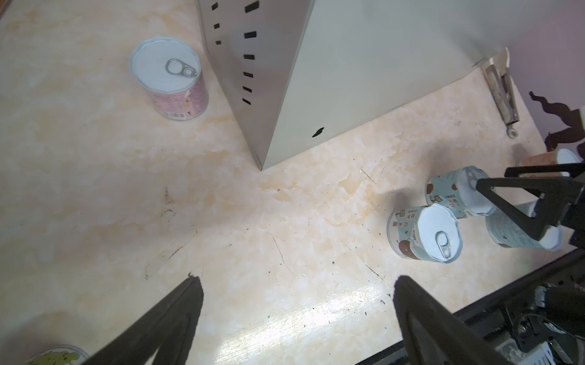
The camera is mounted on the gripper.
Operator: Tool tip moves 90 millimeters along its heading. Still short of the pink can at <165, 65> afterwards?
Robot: Yes.
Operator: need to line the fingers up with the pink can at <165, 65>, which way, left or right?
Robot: Left.
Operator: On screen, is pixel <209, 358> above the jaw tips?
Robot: No.
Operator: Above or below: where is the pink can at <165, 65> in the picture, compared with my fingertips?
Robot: Above.
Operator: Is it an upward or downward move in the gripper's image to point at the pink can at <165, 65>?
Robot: Up.
